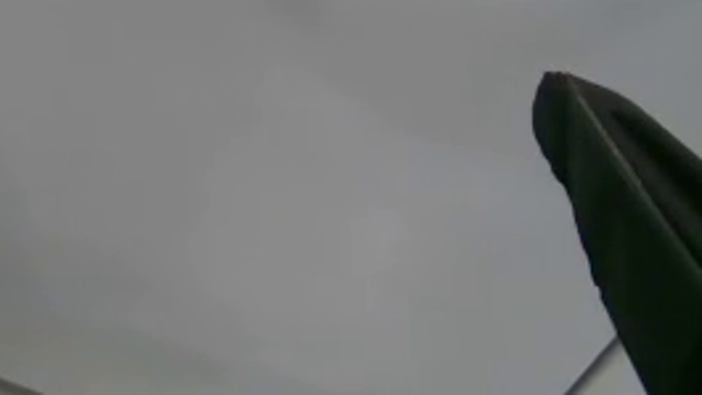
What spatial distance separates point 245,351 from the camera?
449 mm

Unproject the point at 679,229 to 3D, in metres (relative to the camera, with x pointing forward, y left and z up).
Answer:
(0.107, -0.035, -0.003)

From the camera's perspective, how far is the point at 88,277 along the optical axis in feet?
1.453

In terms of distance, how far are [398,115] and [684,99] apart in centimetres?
8.3

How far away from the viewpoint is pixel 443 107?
0.291m

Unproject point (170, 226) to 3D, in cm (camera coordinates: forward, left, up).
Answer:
(38.8, 8.2, -1.4)

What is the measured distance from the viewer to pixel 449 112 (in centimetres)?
29.2

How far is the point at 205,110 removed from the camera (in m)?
0.323

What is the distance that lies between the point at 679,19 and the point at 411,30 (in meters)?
0.070

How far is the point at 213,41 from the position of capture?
29.7cm

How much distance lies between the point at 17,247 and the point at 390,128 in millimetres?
244

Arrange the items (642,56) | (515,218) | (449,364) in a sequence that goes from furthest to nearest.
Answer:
(449,364) → (515,218) → (642,56)

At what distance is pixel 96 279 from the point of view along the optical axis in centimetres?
44.3

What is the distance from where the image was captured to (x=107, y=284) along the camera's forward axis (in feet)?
1.456

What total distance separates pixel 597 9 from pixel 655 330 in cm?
15.8

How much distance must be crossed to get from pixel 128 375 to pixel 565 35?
0.353 metres

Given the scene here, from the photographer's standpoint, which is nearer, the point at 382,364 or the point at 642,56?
the point at 642,56

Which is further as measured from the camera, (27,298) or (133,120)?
(27,298)

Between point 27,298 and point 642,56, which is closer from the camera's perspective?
point 642,56

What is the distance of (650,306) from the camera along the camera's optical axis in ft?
0.366

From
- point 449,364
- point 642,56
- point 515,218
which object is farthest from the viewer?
point 449,364

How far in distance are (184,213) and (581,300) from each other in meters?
0.159

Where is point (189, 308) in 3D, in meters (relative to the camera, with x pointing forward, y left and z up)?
(0.434, 0.081, -0.056)
